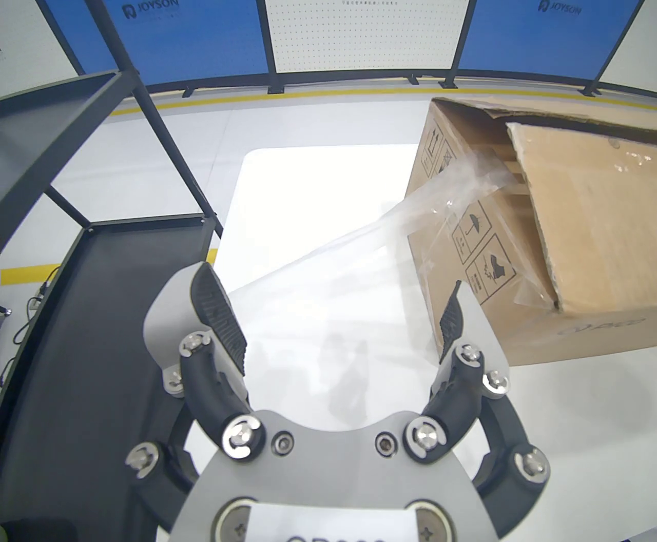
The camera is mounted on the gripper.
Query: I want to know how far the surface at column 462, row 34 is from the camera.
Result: Roughly 175.0 centimeters.
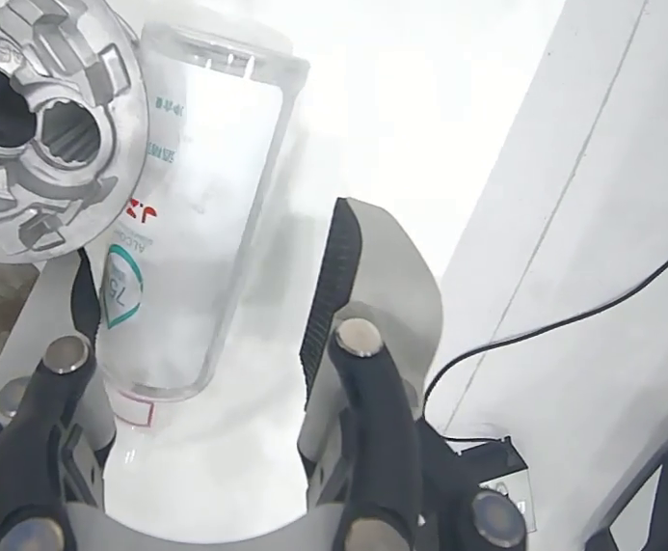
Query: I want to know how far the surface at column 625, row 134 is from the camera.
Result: Roughly 86.7 centimeters.
